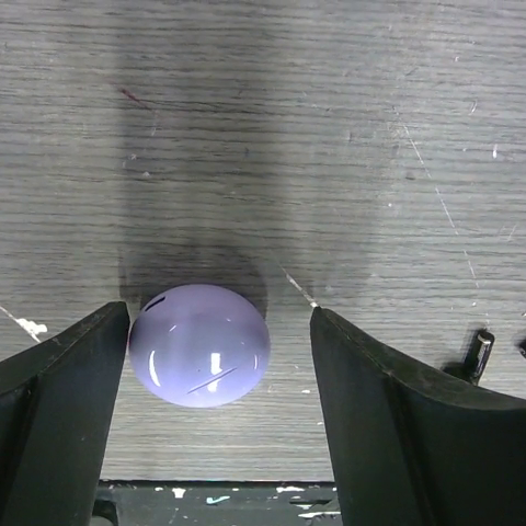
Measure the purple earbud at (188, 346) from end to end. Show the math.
True size ≈ 4.7 cm
Endpoints: (129, 346), (270, 346)
Apparent size = 270 − 129 = 141 px
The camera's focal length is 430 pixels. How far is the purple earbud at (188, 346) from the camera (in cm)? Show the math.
Depth = focal length × true size / apparent size = 430 × 4.7 / 141 = 14.3 cm
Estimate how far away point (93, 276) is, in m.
0.148
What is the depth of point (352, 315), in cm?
16.0
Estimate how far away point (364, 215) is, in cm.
13.8
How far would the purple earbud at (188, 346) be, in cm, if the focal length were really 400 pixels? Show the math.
Depth = focal length × true size / apparent size = 400 × 4.7 / 141 = 13.3 cm
